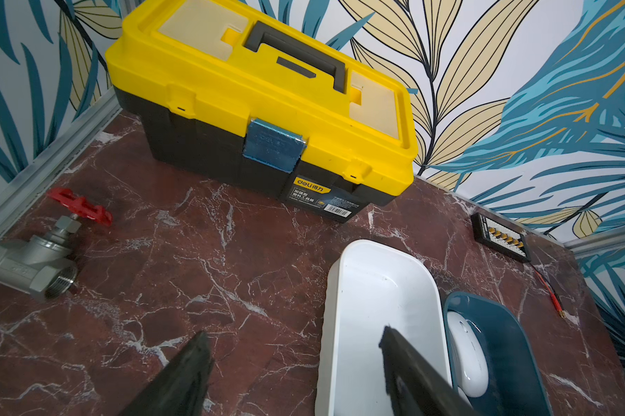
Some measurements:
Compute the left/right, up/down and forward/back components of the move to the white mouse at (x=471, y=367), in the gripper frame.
right by 10.4 in, down by 10.7 in, forward by 5.8 in

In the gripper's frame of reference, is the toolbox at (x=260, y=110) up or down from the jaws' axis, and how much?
up by 2.5 in

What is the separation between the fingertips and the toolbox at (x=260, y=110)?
8.4 in

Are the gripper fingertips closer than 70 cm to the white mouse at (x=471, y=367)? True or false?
true

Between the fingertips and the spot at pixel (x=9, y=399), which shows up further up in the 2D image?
the fingertips

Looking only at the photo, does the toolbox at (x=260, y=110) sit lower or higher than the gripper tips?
higher

